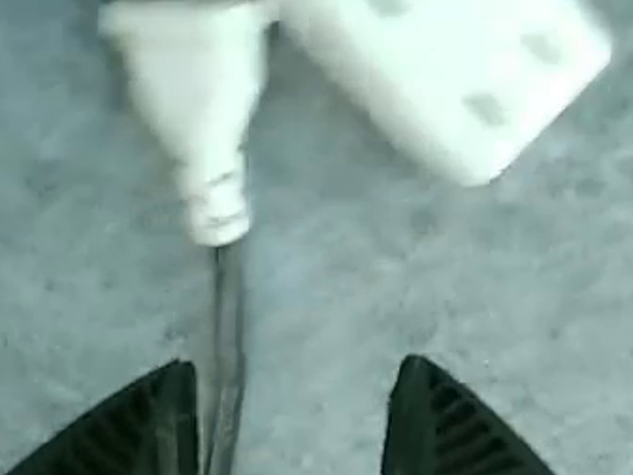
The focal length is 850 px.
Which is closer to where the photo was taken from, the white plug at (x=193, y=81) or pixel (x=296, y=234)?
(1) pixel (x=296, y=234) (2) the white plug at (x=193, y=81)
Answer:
2
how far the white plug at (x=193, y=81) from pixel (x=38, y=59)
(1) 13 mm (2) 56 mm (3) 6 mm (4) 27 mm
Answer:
4
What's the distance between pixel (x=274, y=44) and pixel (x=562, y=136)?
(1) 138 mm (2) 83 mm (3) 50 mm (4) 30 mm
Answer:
3
